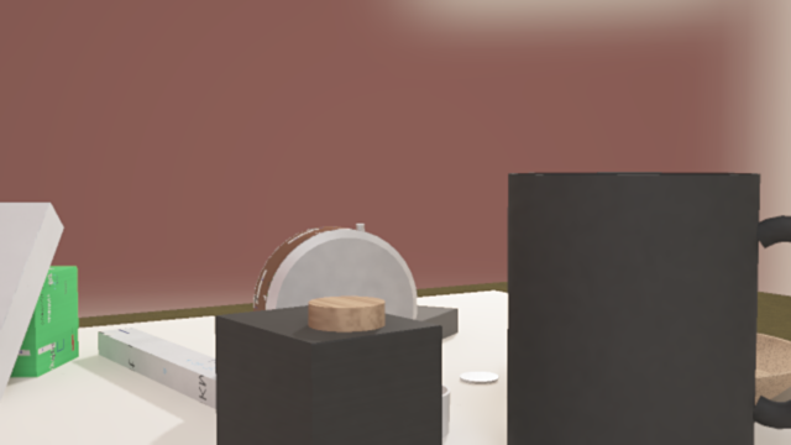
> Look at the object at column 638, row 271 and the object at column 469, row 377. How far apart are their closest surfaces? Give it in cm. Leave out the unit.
9.4
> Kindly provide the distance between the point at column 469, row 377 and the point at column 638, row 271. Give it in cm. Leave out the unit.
20.9
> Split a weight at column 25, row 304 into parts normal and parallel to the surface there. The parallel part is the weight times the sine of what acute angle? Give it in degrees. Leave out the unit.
90
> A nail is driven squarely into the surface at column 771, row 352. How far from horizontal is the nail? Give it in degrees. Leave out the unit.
41
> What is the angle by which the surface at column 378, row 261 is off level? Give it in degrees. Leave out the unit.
90
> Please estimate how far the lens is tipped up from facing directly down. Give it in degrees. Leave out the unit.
86
